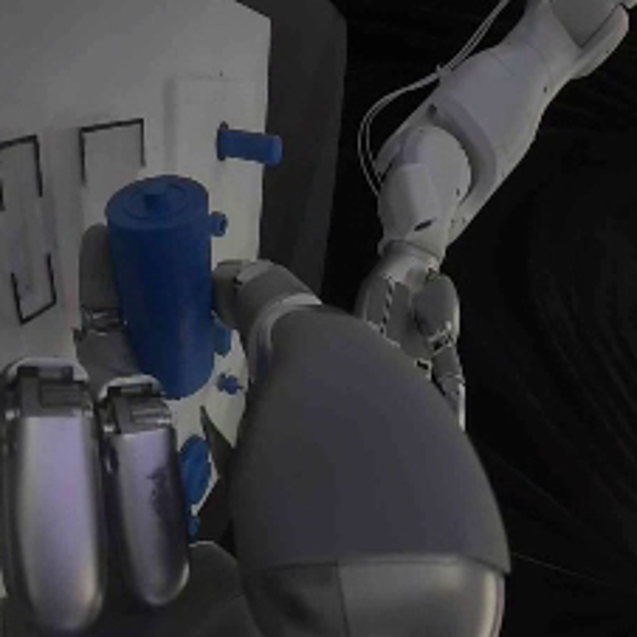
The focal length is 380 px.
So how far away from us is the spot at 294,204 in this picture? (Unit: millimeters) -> 479
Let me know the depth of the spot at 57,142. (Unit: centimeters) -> 11.2
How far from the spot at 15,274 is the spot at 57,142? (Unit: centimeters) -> 4.4
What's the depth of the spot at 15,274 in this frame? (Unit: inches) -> 4.2
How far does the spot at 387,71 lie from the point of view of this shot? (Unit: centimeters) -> 122.6
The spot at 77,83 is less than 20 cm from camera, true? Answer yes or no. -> yes
